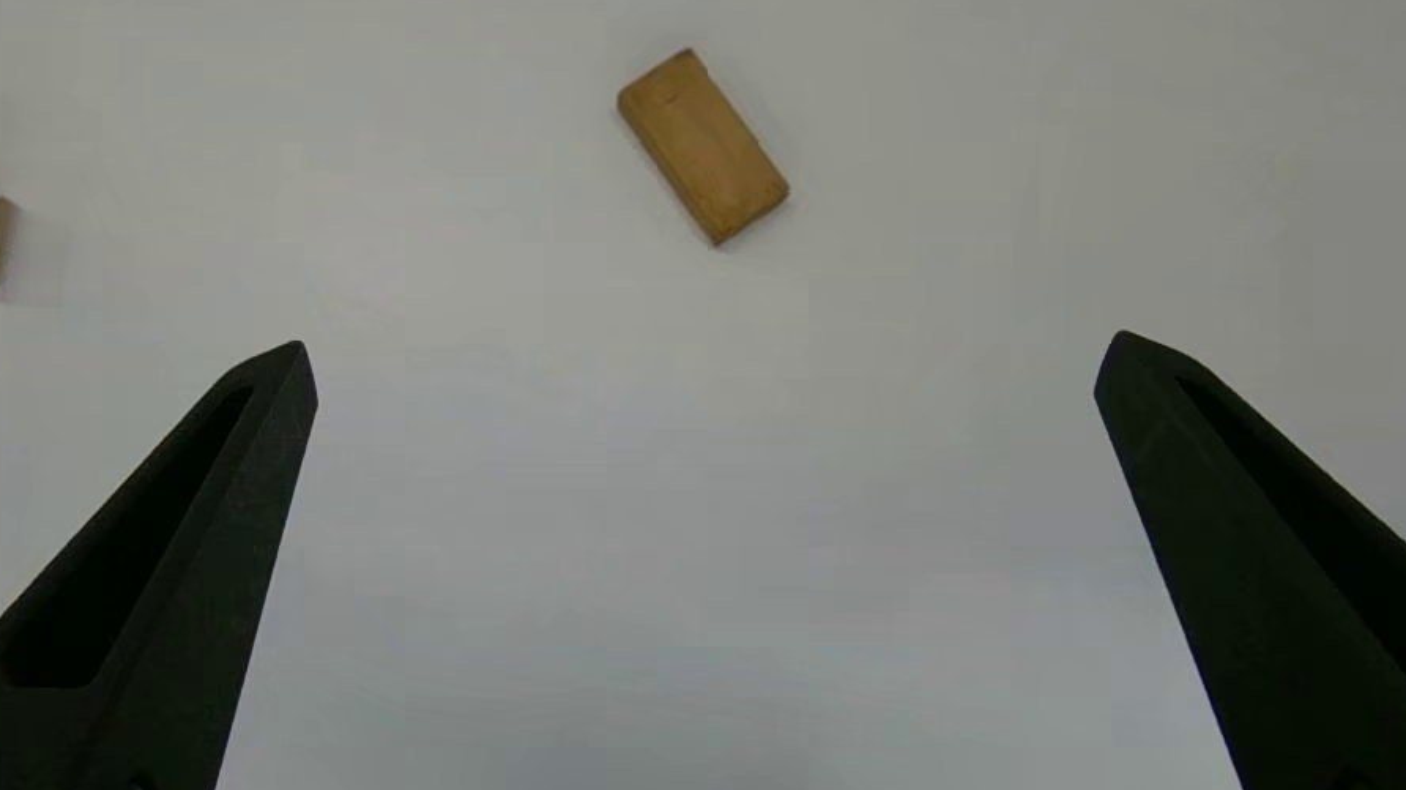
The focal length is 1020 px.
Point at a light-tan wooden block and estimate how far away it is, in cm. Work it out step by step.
Location: (702, 144)
Opposite edges: (650, 73), (754, 219)
Apparent size = sqrt((754 - 650)^2 + (219 - 73)^2) = 179 px
Real size ≈ 6.3 cm
Distance from the camera = focal length * real size / apparent size = 1020 * 6.3 / 179 = 35.9 cm
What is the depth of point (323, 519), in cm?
35.2
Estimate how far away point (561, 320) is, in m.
0.362
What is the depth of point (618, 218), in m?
0.366
